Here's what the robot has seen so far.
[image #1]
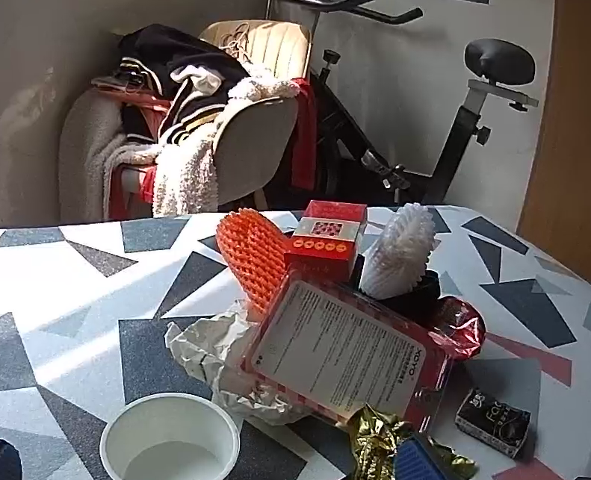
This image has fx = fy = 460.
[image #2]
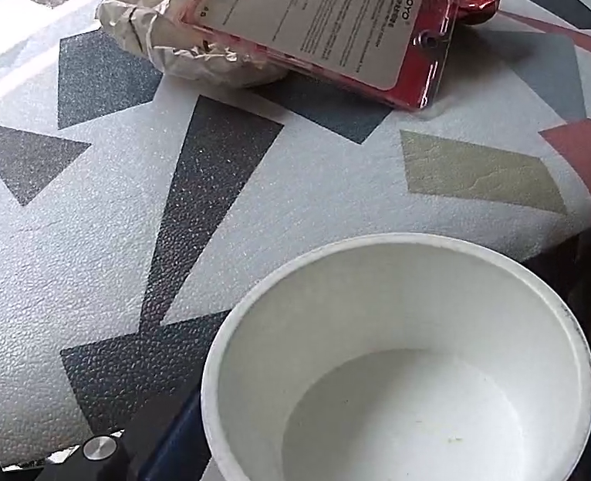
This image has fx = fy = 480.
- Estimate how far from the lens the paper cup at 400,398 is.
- 124 millimeters
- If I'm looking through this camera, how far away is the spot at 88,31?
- 353 millimeters
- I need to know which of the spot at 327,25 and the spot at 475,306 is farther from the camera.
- The spot at 327,25
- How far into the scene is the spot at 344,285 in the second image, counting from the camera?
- 129 millimeters
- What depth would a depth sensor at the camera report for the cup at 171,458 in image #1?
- 285 millimeters
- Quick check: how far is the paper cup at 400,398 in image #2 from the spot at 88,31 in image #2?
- 380 millimeters
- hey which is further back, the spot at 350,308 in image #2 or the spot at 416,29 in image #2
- The spot at 416,29 in image #2
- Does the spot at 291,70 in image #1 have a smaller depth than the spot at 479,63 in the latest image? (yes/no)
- No
